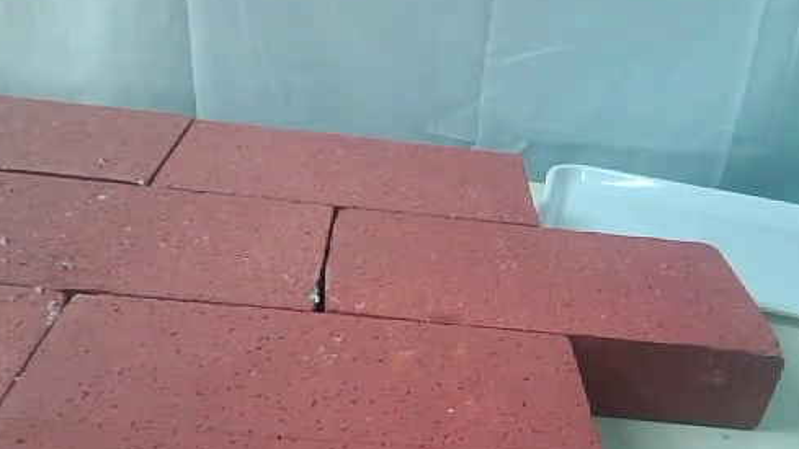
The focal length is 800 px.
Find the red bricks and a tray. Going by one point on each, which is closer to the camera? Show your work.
Red bricks: pixel (306, 399), depth ≈ 33.7 cm
Tray: pixel (745, 252), depth ≈ 61.1 cm
Compare the depths: 33.7 < 61.1
Closer to the camera: red bricks
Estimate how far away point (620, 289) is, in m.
0.440
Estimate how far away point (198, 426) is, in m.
0.316
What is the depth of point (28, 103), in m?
0.570
